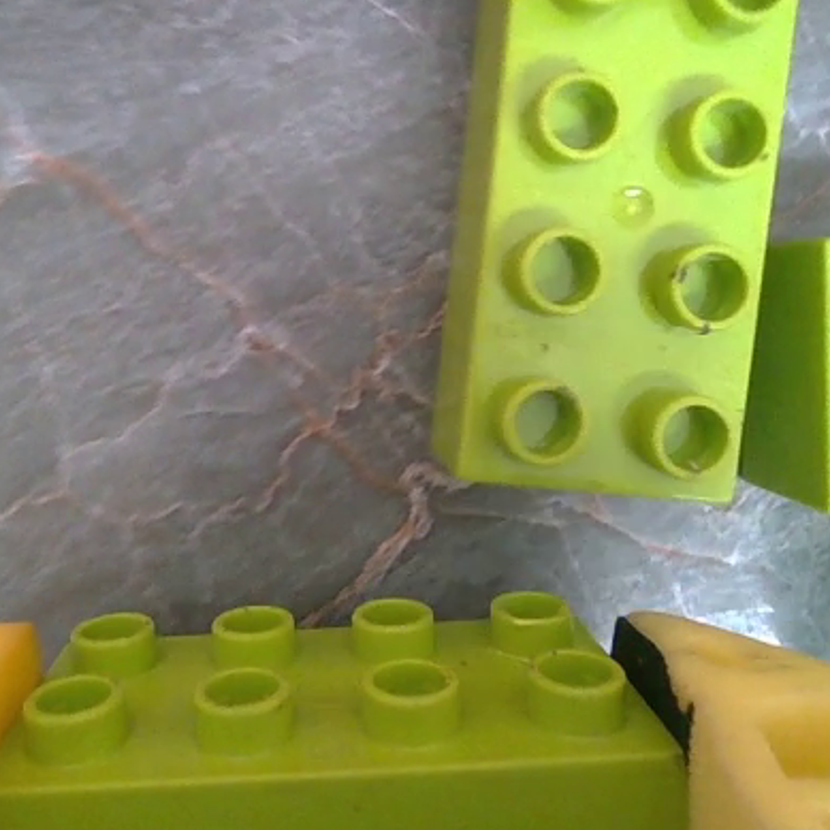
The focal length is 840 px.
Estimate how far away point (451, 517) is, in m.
0.111
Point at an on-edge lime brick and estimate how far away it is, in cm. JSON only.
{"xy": [634, 26], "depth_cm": 9.0}
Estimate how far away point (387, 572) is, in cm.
11.1
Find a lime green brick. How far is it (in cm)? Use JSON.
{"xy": [389, 737], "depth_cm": 7.4}
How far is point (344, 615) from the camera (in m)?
0.111
